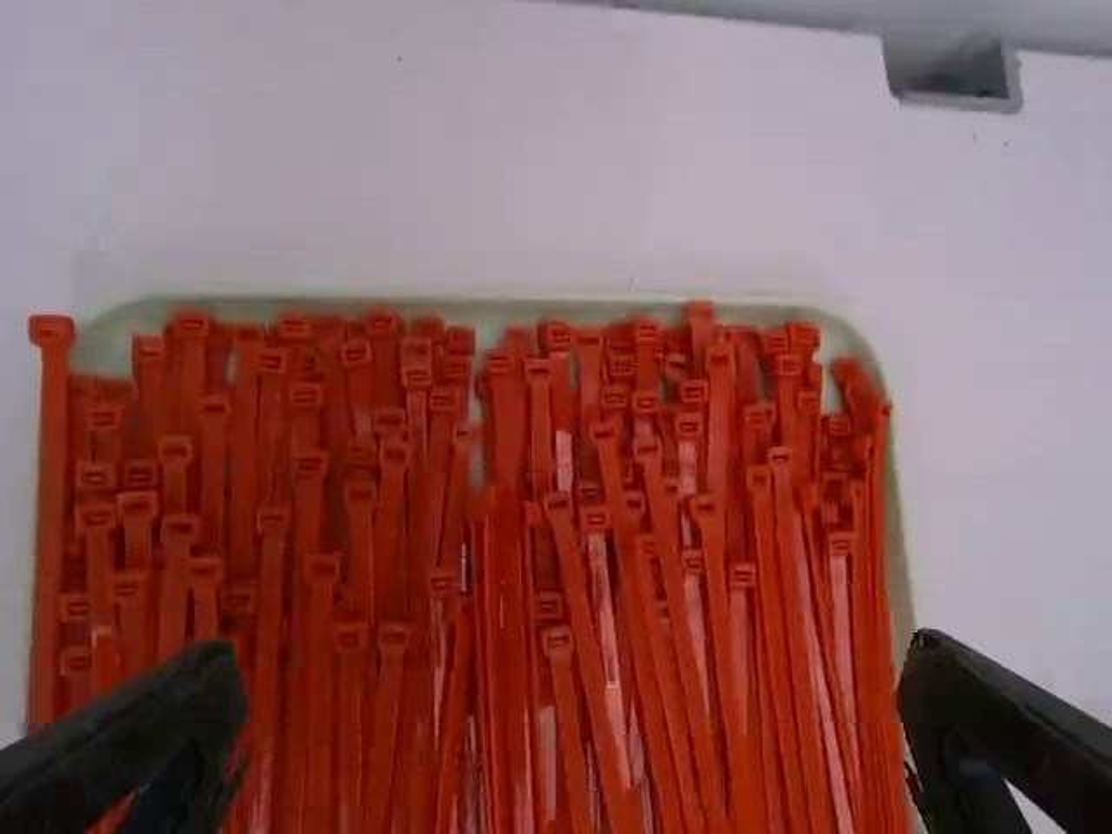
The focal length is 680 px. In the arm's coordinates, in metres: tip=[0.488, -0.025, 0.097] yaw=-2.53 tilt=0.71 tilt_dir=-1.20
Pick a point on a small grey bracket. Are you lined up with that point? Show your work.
Small grey bracket: pixel (949, 70)
Where the gripper would land if lowered straight down: (500, 623)
Error right in the image ≈ 0.197 m
Error up in the image ≈ 0.232 m
Image right, in the arm's axes = (cos(yaw), sin(yaw)) = (cos(-2.53), sin(-2.53)) = (-0.819, -0.574)
Image up, in the arm's axes = (-sin(yaw), cos(yaw)) = (0.574, -0.819)
Move = error right × image right + error up × image up = 0.197 × (-0.819, -0.574) + 0.232 × (0.574, -0.819) = (-0.028, -0.303) m
Goal = tip + move = (0.488, -0.025) + (-0.028, -0.303) = (0.460, -0.328) m
Distance to move = √((-0.028)² + (-0.303)²) = 0.304 m
Lined up (within 0.02 m)? 0.304 ≥ 0.02, so no
